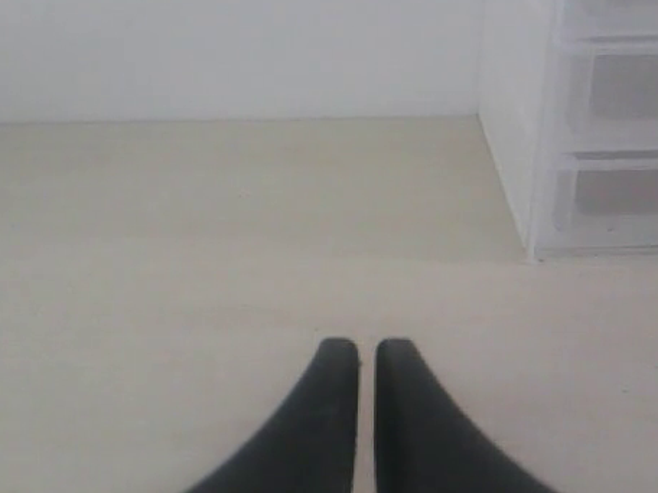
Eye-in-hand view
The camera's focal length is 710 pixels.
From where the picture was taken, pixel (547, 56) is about 40.8 cm away.
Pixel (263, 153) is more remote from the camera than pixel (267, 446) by 55.2 cm.
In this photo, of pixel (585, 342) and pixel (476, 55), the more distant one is pixel (476, 55).
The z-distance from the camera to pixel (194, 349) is 41.9 cm.
